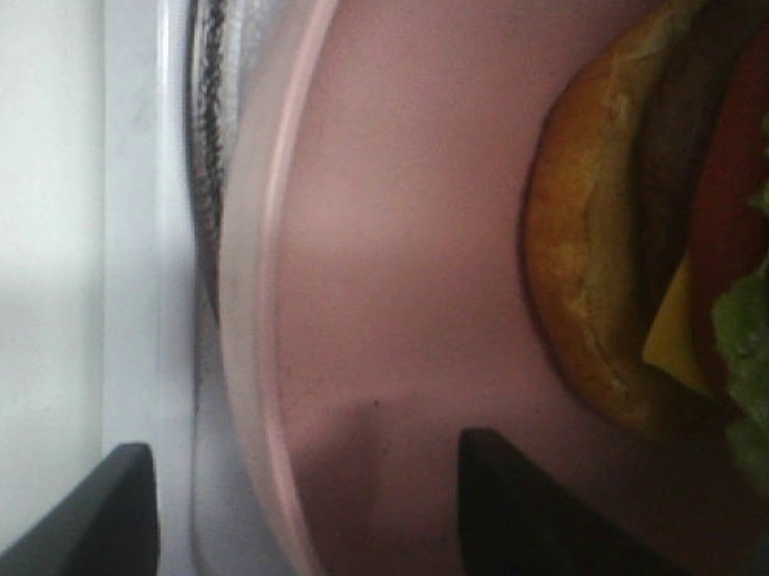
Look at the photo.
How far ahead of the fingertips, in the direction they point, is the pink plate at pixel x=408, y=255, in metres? ~0.057 m
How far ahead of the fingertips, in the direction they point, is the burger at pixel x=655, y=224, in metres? ~0.060 m
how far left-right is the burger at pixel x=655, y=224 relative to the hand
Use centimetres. 7.8 cm right
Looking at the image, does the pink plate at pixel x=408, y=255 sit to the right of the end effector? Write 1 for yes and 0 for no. 1
